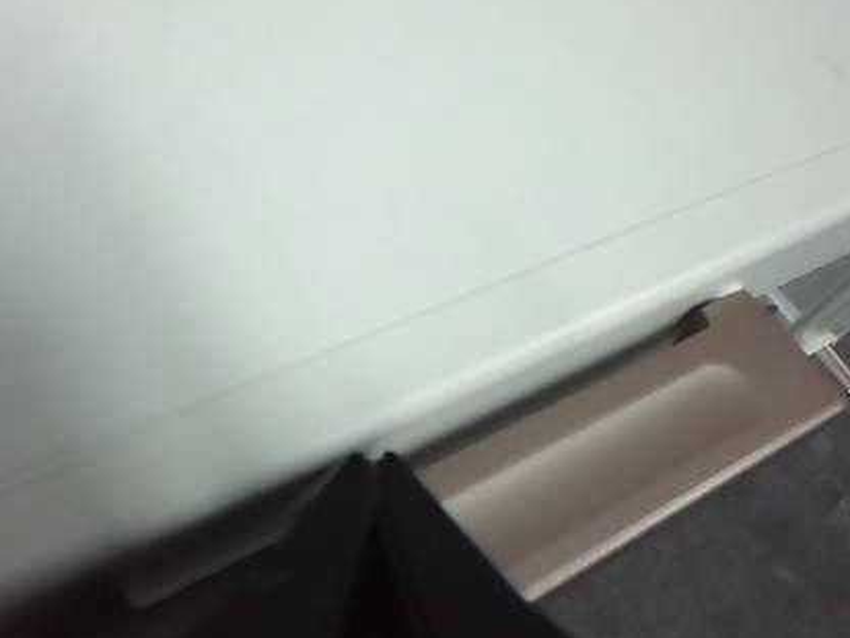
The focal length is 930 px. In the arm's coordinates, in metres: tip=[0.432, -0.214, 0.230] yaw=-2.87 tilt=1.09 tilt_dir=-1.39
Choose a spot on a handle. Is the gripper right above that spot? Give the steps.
Handle: pixel (628, 449)
Going straight down, the gripper lands at: (383, 478)
Gap right in the picture ≈ 0.040 m
Gap up in the picture ≈ 0.013 m
Picture right, in the arm's axes = (cos(yaw), sin(yaw)) = (cos(-2.87), sin(-2.87)) = (-0.963, -0.268)
Picture up, in the arm's axes = (-sin(yaw), cos(yaw)) = (0.268, -0.963)
Move = gap right × picture right + gap up × picture up = 0.040 × (-0.963, -0.268) + 0.013 × (0.268, -0.963) = (-0.035, -0.023) m
Target = tip + move = (0.432, -0.214) + (-0.035, -0.023) = (0.397, -0.237) m
Length of the move = √((-0.035)² + (-0.023)²) = 0.042 m
Lined up (within 0.02 m)? 0.042 ≥ 0.02, so no
